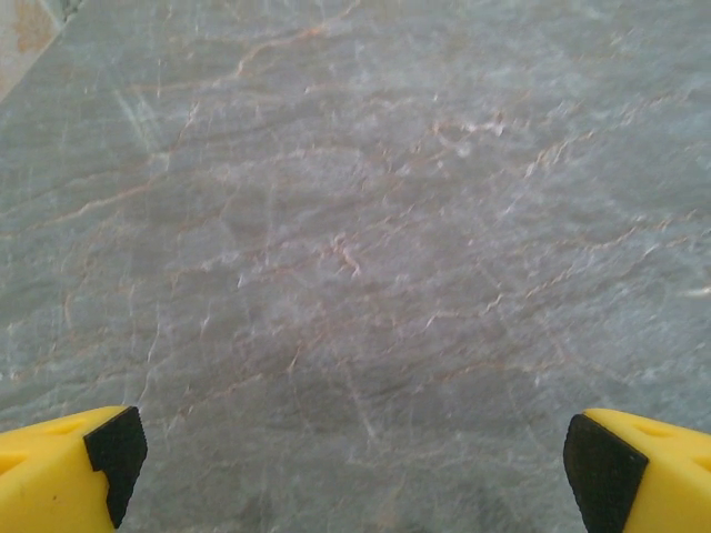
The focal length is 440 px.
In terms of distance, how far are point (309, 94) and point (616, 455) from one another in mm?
234

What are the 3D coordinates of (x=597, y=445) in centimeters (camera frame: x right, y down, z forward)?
(4.7, 3.4, 8.3)

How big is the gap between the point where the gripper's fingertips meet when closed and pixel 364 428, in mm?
56

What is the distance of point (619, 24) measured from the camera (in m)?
0.27

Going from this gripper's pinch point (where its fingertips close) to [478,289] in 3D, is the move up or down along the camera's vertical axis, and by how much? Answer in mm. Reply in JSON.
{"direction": "up", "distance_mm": 26}

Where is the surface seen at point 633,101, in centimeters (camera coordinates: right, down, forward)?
(15.2, -8.9, 23.2)

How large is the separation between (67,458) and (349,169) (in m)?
0.17

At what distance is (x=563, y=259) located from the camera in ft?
0.58

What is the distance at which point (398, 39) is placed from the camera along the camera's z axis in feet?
0.93

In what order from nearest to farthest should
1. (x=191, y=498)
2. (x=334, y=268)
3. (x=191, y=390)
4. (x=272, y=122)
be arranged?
(x=191, y=498) < (x=191, y=390) < (x=334, y=268) < (x=272, y=122)

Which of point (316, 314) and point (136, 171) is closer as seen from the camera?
point (316, 314)

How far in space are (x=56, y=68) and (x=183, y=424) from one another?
275mm

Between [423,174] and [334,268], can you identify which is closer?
[334,268]

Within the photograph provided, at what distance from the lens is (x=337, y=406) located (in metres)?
0.15

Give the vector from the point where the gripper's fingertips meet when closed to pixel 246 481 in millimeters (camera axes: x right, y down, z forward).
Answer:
(-35, 34, 46)

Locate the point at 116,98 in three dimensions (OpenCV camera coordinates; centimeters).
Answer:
(-14.4, -10.4, 26.7)

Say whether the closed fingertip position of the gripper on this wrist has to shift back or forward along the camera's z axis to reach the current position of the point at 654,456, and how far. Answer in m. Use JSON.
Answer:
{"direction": "back", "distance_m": 0.025}

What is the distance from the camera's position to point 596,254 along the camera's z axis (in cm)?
17.8

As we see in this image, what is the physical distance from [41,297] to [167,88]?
15.1 centimetres

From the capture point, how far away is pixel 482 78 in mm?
252

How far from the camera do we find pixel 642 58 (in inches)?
9.94

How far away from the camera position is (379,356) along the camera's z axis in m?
0.16

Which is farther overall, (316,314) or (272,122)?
(272,122)

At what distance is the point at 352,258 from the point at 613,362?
4.12 inches

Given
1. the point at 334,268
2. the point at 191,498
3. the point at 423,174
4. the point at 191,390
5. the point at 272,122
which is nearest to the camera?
the point at 191,498

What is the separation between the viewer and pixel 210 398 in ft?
0.51

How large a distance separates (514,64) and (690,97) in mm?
92
